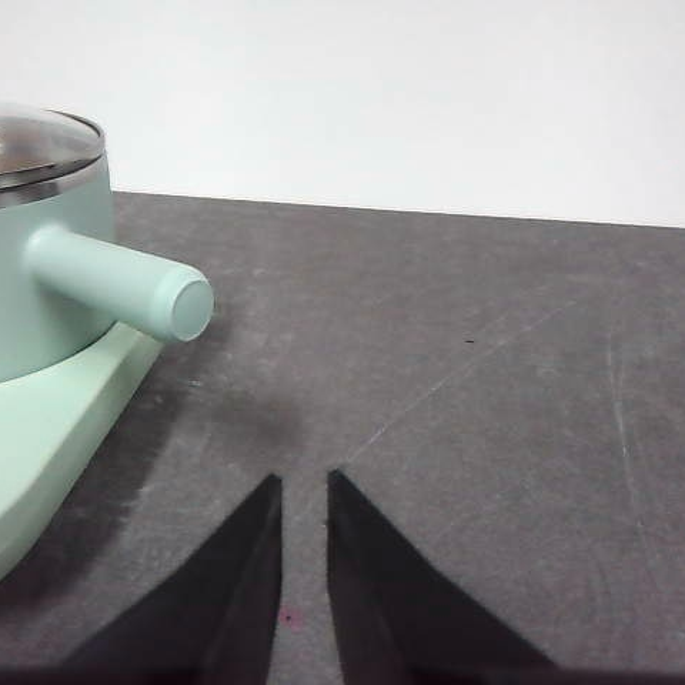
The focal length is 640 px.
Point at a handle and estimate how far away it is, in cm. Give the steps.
Pixel: (153, 293)
Edges: (108, 312), (129, 249)
Apparent size = √((129 − 108)² + (312 − 249)²) = 66 px
Real size ≈ 2.7 cm
Depth = focal length × real size / apparent size = 640 × 2.7 / 66 = 26.2 cm
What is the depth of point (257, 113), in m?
0.698
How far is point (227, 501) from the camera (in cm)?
31.2
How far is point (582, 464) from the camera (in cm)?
34.5
